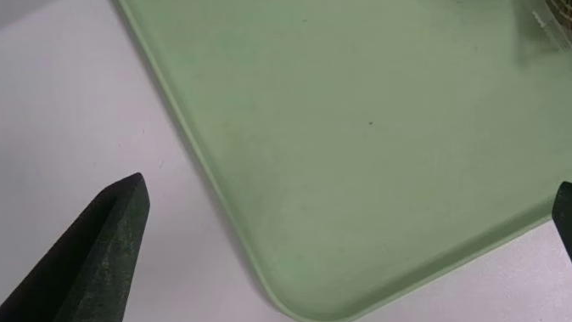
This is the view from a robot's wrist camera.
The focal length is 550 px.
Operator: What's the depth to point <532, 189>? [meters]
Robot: 0.283
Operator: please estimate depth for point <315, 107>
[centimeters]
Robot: 29.4
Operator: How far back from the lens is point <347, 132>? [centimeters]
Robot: 29.2
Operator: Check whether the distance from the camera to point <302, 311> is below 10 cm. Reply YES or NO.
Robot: NO
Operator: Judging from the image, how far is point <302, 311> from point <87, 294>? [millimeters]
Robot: 211
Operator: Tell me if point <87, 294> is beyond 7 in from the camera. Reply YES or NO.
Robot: NO
